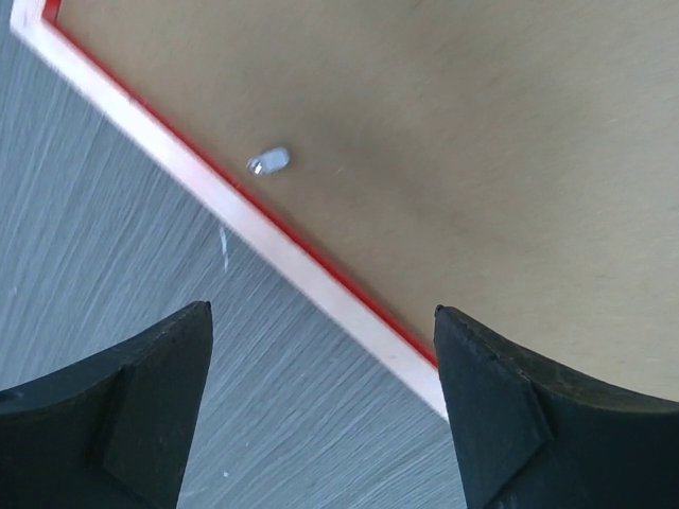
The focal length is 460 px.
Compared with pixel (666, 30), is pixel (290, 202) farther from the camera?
yes
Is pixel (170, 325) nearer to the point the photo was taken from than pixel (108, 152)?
yes
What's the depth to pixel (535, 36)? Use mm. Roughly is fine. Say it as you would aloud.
one hundred fifty millimetres
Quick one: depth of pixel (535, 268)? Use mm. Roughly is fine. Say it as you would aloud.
one hundred seventy-six millimetres
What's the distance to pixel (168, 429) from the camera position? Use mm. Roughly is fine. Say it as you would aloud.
one hundred seven millimetres
